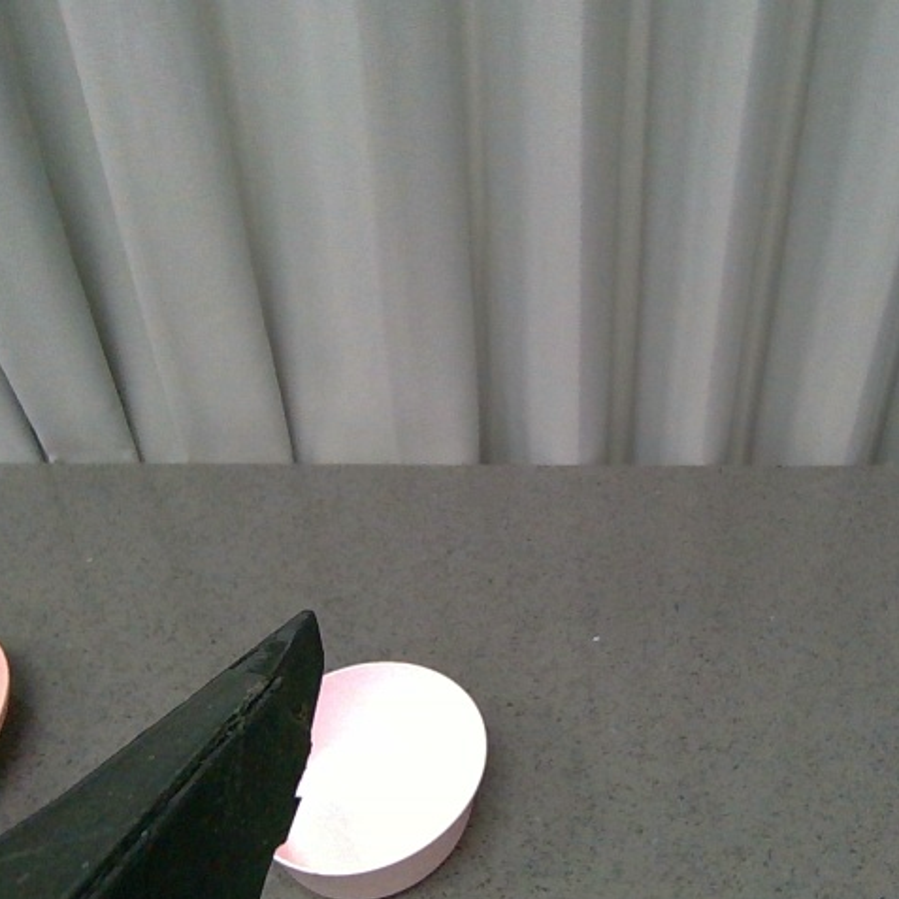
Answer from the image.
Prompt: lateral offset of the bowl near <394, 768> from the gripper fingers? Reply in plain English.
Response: Should be 97 mm left.

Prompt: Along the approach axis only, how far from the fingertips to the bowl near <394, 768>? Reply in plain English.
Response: 200 mm or so.

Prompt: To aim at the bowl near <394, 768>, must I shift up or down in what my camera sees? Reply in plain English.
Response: Camera frame says down.

